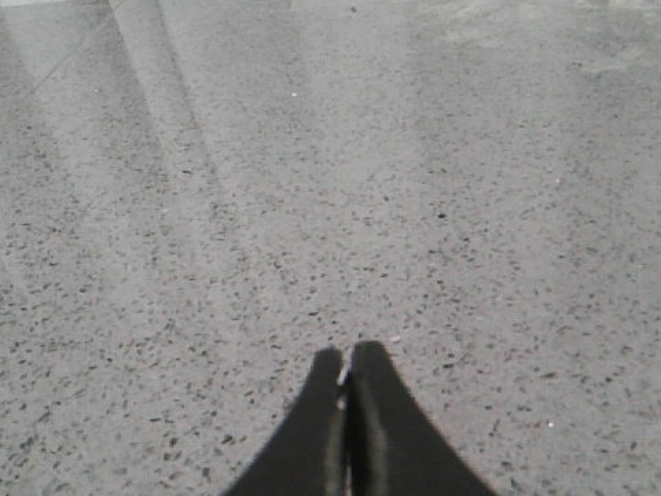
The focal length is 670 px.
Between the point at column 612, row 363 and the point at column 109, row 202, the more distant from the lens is the point at column 109, row 202.
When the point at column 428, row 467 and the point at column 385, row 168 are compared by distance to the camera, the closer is the point at column 428, row 467.
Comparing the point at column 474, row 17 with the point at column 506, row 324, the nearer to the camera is the point at column 506, row 324.
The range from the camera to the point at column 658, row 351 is 7.9 inches.
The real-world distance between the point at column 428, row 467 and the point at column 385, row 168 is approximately 9.4 inches.
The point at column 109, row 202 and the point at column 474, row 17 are 11.8 inches apart.
